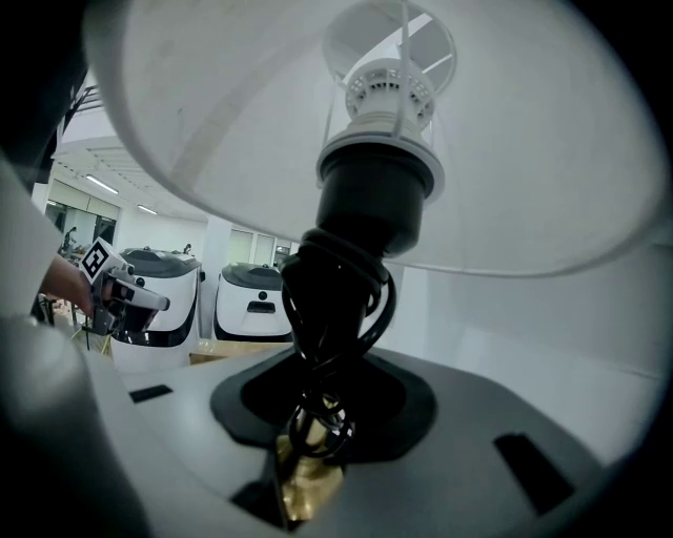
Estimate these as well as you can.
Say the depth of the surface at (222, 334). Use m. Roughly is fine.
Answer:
0.78 m or so.
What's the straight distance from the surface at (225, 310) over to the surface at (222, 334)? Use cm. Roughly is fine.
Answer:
Looks like 15 cm.
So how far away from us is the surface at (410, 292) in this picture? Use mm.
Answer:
Depth: 481 mm.
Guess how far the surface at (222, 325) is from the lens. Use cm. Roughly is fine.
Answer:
79 cm, roughly.
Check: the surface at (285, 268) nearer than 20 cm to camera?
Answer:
Yes
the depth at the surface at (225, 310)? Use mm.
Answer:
I'd say 804 mm.
